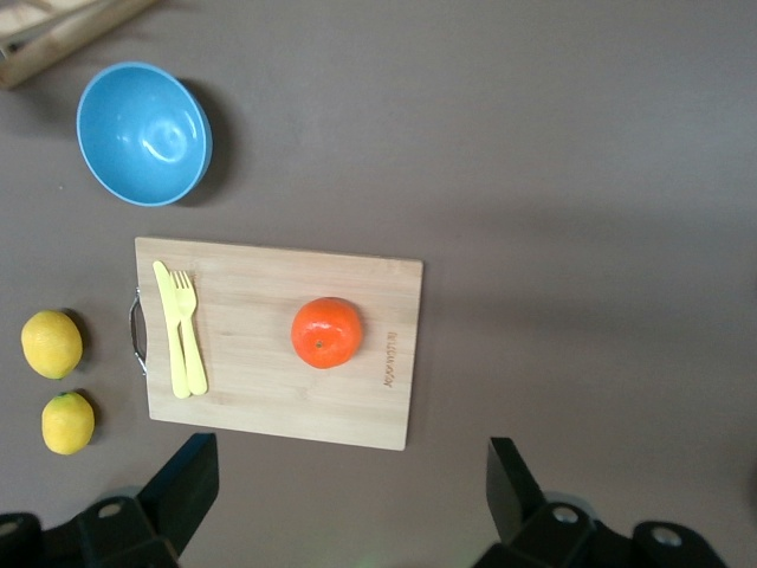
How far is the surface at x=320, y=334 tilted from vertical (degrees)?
~82 deg
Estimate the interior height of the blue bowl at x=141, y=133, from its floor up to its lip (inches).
~1.5 inches
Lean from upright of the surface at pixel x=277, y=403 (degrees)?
~89 deg
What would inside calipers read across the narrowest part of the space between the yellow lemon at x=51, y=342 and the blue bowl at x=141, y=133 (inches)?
~7.0 inches
